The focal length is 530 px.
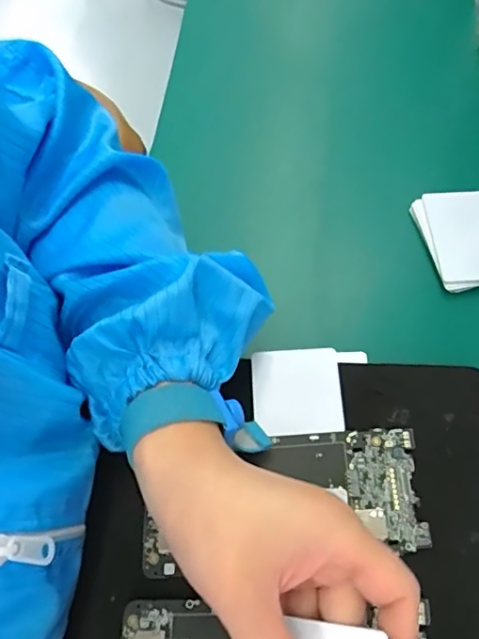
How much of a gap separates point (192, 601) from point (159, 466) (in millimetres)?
102

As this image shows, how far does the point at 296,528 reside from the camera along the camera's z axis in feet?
0.67

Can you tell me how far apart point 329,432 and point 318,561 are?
120mm

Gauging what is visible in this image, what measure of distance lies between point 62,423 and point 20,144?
5.12 inches

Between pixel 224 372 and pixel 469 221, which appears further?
pixel 469 221

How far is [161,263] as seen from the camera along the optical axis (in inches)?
10.65

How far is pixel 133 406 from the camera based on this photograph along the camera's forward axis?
0.812 feet

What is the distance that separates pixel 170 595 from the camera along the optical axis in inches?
10.92

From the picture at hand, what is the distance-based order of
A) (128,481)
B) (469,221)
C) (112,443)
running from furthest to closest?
(469,221)
(128,481)
(112,443)

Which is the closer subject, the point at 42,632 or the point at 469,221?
the point at 42,632

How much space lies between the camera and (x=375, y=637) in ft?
0.64

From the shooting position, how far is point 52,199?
30.4 centimetres

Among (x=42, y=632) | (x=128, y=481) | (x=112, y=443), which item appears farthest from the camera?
(x=128, y=481)

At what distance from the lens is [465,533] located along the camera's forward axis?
0.28 metres

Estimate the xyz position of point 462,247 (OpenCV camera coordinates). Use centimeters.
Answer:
(17.7, -5.6, 40.6)

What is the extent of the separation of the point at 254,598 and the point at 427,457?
14.9 cm

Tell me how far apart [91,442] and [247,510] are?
103 millimetres

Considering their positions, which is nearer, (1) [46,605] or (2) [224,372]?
(1) [46,605]

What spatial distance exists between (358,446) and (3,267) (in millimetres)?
205

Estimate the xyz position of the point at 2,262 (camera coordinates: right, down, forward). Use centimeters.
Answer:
(-9.7, -2.2, 24.1)

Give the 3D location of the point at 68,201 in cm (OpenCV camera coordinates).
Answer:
(-8.9, -6.1, 30.8)

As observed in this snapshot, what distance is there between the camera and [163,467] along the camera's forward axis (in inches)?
8.70

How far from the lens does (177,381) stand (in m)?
0.25
